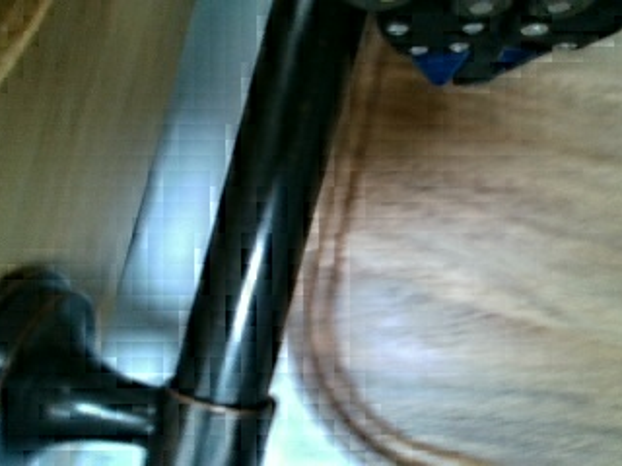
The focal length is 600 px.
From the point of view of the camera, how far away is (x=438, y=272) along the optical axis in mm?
196

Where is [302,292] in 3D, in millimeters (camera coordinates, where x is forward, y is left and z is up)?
(200, 3, -20)

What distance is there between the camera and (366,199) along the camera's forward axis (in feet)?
0.652

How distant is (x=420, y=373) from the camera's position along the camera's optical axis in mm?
196

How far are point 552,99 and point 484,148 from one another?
0.027 metres

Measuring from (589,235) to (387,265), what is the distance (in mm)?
67

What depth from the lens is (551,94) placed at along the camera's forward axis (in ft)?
0.641

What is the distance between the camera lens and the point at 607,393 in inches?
7.56

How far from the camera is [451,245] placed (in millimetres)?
196

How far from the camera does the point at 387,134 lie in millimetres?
199

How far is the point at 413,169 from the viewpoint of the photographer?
198 millimetres

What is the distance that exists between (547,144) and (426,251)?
2.09 inches

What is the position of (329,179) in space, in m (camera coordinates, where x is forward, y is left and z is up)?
(0.200, -0.006, 0.018)

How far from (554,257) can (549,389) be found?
43 mm

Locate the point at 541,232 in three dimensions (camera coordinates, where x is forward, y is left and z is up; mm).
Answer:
(195, -76, 0)

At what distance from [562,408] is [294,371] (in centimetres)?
8.8

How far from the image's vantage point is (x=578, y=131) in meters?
0.195
